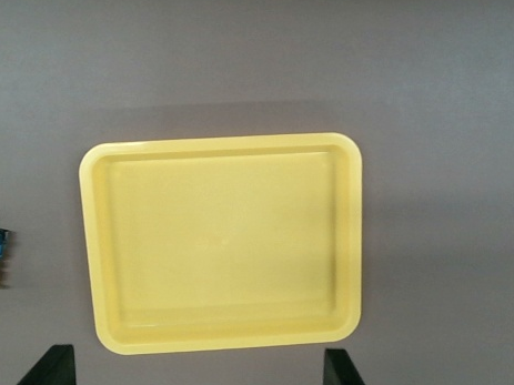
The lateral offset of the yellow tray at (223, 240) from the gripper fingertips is 3 millimetres to the right.
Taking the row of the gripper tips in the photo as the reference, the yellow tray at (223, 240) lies above it.
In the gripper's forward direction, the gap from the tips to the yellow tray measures 385 millimetres.
